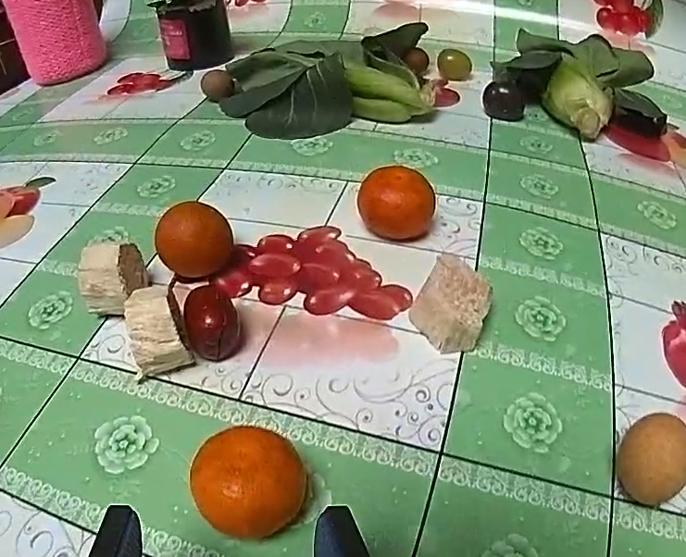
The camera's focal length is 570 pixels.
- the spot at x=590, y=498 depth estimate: 15.5 centimeters
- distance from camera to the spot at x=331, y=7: 51.5 centimeters
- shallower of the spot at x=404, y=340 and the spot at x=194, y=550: The spot at x=194, y=550
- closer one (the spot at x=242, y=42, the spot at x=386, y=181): The spot at x=386, y=181
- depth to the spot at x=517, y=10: 47.2 centimeters
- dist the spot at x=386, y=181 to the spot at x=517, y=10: 34.9 centimeters
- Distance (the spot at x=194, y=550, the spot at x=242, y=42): 46.6 centimeters
